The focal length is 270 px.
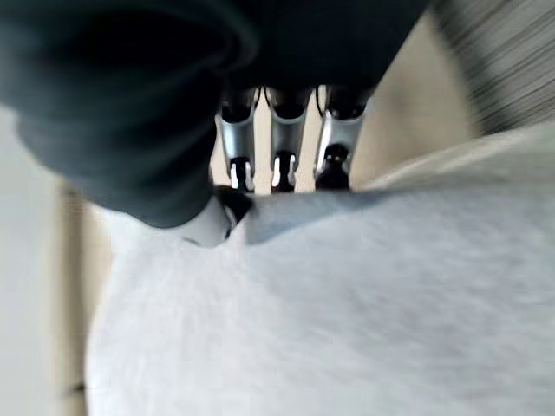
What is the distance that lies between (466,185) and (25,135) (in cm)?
12.5

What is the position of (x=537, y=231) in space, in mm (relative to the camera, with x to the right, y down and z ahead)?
(82, 3, 82)

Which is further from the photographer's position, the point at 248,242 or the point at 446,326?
the point at 248,242

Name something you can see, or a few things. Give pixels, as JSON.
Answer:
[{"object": "cloth", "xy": [348, 302]}]

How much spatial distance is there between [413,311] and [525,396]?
1.18 inches

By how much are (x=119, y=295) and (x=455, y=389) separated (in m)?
0.159

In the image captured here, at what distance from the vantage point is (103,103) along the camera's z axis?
1.92 inches

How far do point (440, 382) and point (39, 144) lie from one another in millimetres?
108

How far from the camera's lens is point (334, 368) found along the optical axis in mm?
84

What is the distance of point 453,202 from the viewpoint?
9.5 centimetres

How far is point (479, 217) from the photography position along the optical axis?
0.090 metres

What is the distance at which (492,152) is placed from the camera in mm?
105

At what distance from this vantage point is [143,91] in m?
0.050

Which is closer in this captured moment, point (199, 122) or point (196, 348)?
point (199, 122)

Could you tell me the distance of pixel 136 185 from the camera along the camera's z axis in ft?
0.216

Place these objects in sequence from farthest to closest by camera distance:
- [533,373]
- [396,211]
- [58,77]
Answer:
[396,211] → [533,373] → [58,77]

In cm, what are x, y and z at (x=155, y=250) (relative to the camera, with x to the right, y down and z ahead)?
(-6.3, 1.7, 15.8)

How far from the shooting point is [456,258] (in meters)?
0.087
